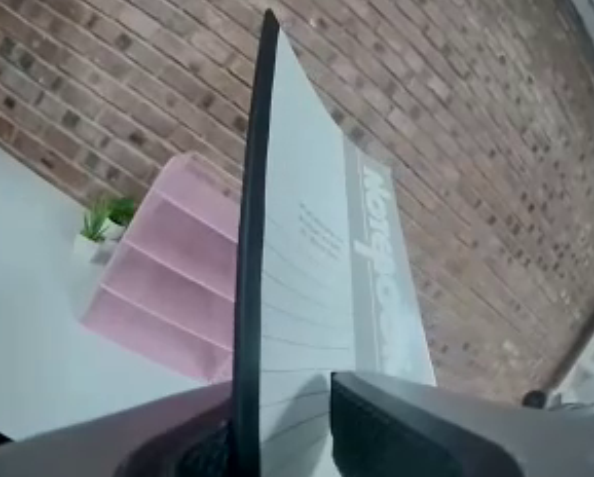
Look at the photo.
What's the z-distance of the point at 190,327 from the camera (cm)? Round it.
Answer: 43 cm
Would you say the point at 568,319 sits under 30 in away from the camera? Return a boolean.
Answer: false
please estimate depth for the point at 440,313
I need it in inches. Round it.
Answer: 44 in
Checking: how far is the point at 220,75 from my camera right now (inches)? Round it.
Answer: 27 in
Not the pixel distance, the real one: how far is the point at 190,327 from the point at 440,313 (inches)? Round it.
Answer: 39 in
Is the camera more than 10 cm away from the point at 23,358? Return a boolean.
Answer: true
